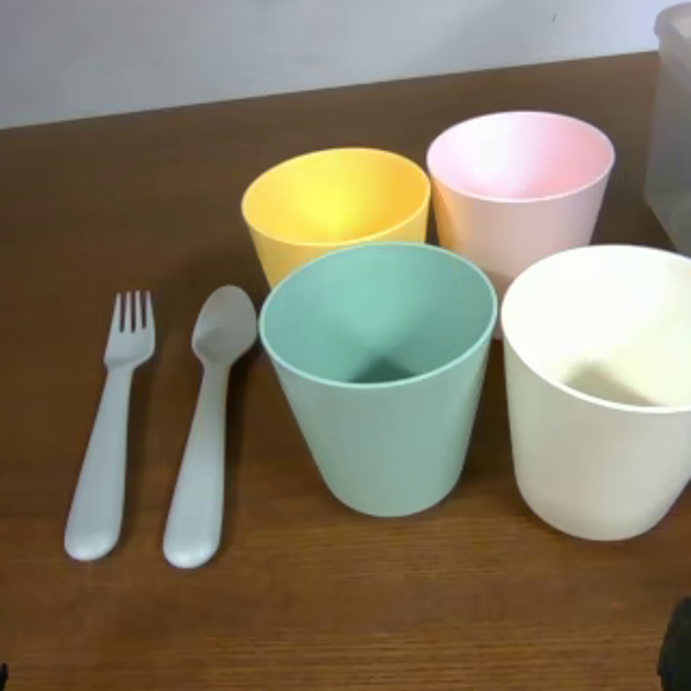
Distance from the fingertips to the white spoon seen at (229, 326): 27.6 cm.
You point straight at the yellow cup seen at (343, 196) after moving 0.2 cm to the right and 1.1 cm up.
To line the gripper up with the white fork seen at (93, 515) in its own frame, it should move 9.9 cm to the left and 9.9 cm down.
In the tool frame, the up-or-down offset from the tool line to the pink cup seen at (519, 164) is 2.4 cm up.
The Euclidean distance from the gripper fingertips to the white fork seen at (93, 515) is 21.4 cm.
